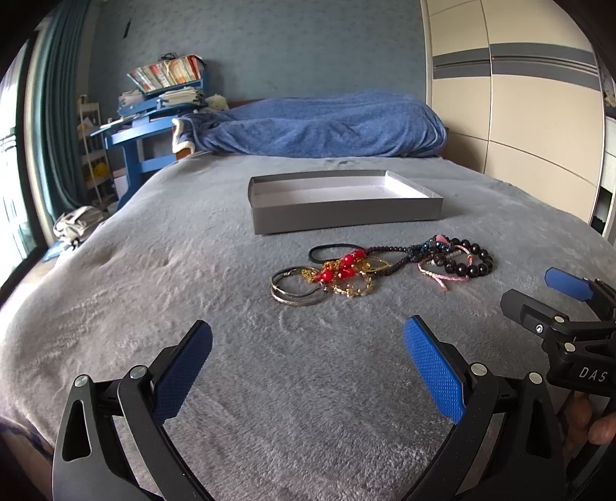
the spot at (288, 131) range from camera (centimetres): 101.2
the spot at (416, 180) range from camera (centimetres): 58.7
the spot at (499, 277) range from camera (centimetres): 19.9
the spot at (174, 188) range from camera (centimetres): 51.6
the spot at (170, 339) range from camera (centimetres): 14.6
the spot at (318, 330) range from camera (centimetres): 15.9
